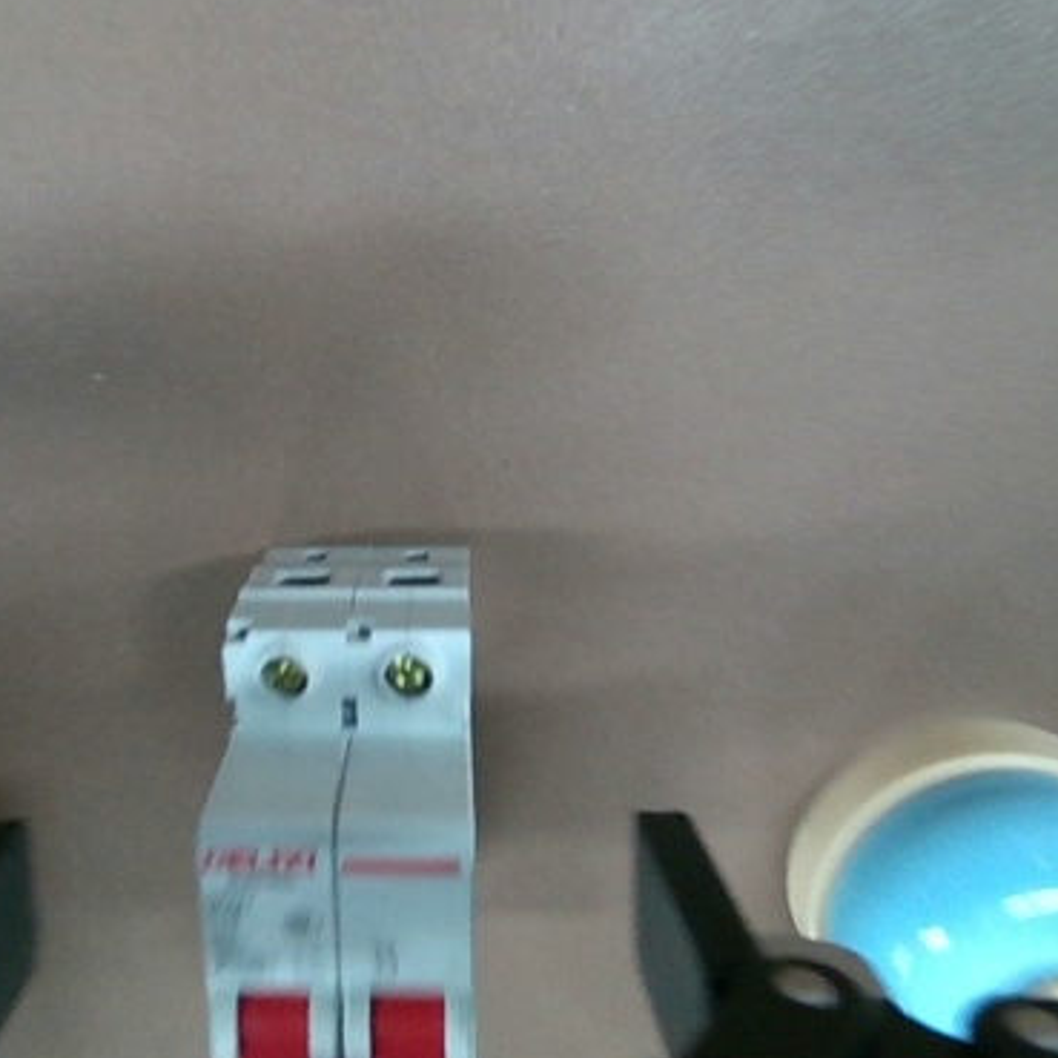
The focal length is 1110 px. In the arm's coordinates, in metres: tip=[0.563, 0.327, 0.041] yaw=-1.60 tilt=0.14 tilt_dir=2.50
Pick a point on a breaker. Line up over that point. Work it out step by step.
Breaker: at (342, 855)
Spot straight below the gripper: (332, 844)
Offset right in the picture ≈ 0.004 m
Offset up in the picture ≈ 0.012 m
Picture right, in the arm's axes = (cos(yaw), sin(yaw)) = (cos(-1.60), sin(-1.60)) = (-0.029, -1.000)
Picture up, in the arm's axes = (-sin(yaw), cos(yaw)) = (1.000, -0.029)
Move = offset right × picture right + offset up × picture up = 0.004 × (-0.029, -1.000) + 0.012 × (1.000, -0.029) = (0.012, -0.004) m
Target = tip + move = (0.563, 0.327) + (0.012, -0.004) = (0.575, 0.323) m
Distance to move = √(0.012² + (-0.004)²) = 0.013 m
Already lined up (within 0.02 m)? 0.013 < 0.02, so yes
